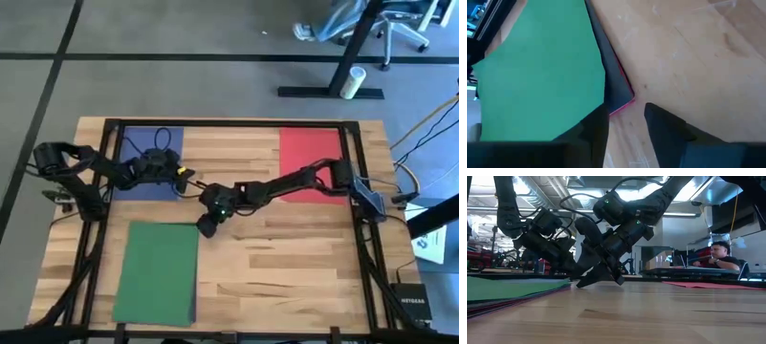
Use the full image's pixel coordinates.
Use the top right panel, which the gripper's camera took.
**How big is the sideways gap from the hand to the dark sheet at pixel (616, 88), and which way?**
Left 1.0 centimeters

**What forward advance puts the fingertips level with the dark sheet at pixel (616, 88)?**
Approximately 2.5 centimeters

